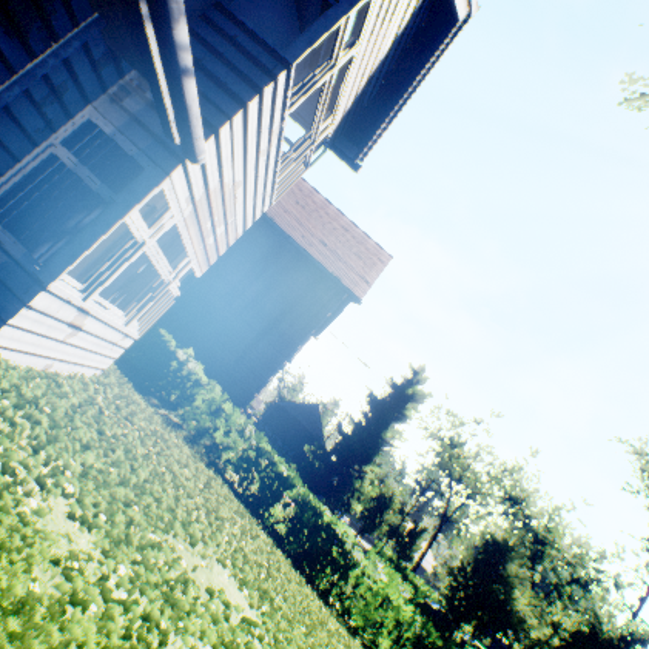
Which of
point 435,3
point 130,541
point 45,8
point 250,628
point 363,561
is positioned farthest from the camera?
point 363,561

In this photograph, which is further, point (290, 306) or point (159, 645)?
point (290, 306)

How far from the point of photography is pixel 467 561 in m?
23.3

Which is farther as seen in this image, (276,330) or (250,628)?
(276,330)

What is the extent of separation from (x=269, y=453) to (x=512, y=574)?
1664cm

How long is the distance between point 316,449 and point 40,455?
121 feet

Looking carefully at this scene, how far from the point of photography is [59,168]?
5.00m

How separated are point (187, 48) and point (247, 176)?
3876mm

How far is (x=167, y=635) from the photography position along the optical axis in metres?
3.98

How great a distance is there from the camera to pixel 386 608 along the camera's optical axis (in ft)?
43.6

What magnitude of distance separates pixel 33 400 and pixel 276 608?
505cm

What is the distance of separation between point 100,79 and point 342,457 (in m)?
37.4

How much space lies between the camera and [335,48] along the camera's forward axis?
6125mm

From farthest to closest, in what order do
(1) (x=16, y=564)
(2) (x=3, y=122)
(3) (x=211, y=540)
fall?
(3) (x=211, y=540) → (2) (x=3, y=122) → (1) (x=16, y=564)

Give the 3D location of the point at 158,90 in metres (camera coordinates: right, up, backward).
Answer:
(-1.33, 1.87, -3.70)

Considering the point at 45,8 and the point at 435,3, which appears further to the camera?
the point at 435,3

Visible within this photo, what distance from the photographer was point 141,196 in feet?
15.8

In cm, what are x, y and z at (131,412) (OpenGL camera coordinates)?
(-327, -145, -820)

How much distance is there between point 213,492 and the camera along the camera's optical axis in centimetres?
991

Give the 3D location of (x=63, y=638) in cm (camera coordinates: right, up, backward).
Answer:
(-150, -179, -287)

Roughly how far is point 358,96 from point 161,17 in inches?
253

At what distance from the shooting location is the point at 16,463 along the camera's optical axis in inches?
151

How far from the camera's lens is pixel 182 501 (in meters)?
7.45
